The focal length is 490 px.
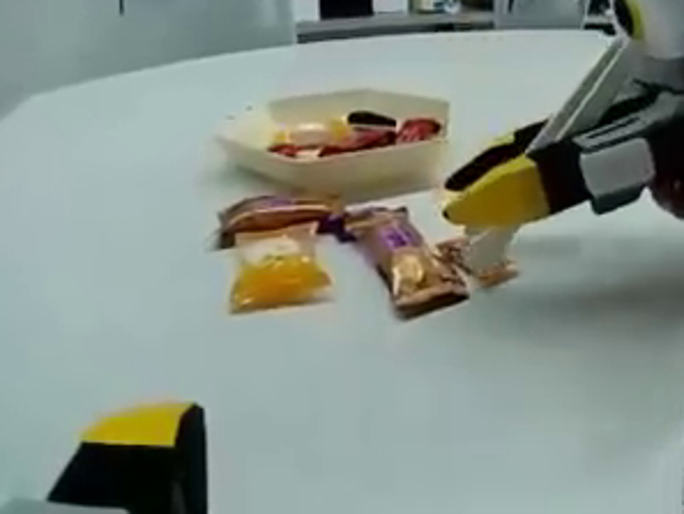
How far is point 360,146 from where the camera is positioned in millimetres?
398

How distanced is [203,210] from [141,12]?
38.37 inches

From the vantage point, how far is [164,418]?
0.345ft

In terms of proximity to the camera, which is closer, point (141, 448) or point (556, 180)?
point (141, 448)

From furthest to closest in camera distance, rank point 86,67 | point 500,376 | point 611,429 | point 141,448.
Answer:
point 86,67 > point 500,376 > point 611,429 > point 141,448

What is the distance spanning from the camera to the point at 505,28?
232.1 cm

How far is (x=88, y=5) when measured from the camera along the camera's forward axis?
206.9 cm

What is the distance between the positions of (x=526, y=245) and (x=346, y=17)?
238.6cm

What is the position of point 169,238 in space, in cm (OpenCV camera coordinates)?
(-12.1, -1.0, 32.5)

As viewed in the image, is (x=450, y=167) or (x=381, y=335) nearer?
(x=381, y=335)

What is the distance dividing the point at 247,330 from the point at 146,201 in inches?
7.78

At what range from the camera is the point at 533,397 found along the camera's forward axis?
0.185 m

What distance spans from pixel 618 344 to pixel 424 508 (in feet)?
0.403

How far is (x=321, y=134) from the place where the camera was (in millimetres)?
428

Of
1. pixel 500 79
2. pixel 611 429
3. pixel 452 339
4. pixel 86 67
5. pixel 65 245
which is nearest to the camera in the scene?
pixel 611 429

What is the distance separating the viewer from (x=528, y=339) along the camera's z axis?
214mm

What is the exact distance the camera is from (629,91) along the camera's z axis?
0.214 meters

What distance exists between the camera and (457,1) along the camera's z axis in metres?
2.582

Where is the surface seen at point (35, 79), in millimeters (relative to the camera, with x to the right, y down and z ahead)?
(-1650, -825, 2050)

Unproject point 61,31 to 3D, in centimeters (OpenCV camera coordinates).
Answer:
(-154.1, -108.0, 204.4)

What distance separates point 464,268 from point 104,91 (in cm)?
86.0

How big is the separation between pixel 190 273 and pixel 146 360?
7.6 cm

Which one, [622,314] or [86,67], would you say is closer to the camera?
[622,314]
